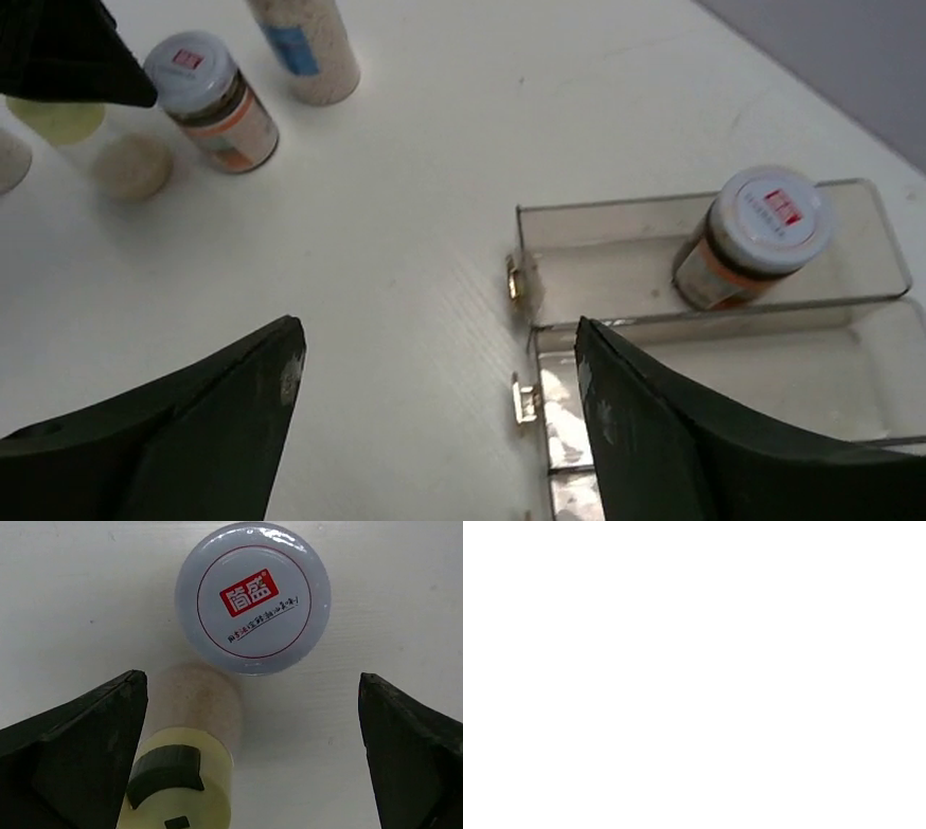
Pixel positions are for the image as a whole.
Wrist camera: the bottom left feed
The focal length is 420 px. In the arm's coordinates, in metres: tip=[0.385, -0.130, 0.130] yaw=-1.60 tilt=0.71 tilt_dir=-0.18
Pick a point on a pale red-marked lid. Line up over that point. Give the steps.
Pale red-marked lid: pixel (252, 597)
Spot straight below the gripper: (246, 668)
Gap right in the image ≈ 0.003 m
Gap up in the image ≈ 0.029 m
Image right, in the arm's axes = (cos(yaw), sin(yaw)) = (cos(-1.60), sin(-1.60)) = (-0.029, -1.000)
Image up, in the arm's axes = (-sin(yaw), cos(yaw)) = (1.000, -0.029)
Move = gap right · image right + gap up · image up = 0.003 · (-0.029, -1.000) + 0.029 · (1.000, -0.029) = (0.029, -0.004) m
Target = tip + move = (0.385, -0.130) + (0.029, -0.004) = (0.414, -0.134) m
Length of the move = √(0.029² + (-0.004)²) = 0.029 m
Lined up before moving (within 0.02 m)? 0.029 ≥ 0.02, so no
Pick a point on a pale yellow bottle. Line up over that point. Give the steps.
Pale yellow bottle: pixel (180, 800)
Spot straight below the gripper: (246, 668)
Gap right in the image ≈ -0.027 m
Gap up in the image ≈ -0.052 m
Image right, in the arm's axes = (cos(yaw), sin(yaw)) = (cos(-1.60), sin(-1.60)) = (-0.029, -1.000)
Image up, in the arm's axes = (-sin(yaw), cos(yaw)) = (1.000, -0.029)
Move = gap right · image right + gap up · image up = -0.027 · (-0.029, -1.000) + (-0.052) · (1.000, -0.029) = (-0.051, 0.029) m
Target = tip + move = (0.385, -0.130) + (-0.051, 0.029) = (0.334, -0.101) m
Length of the move = √((-0.051)² + 0.029²) = 0.059 m
Lined up before moving (within 0.02 m)? 0.059 ≥ 0.02, so no
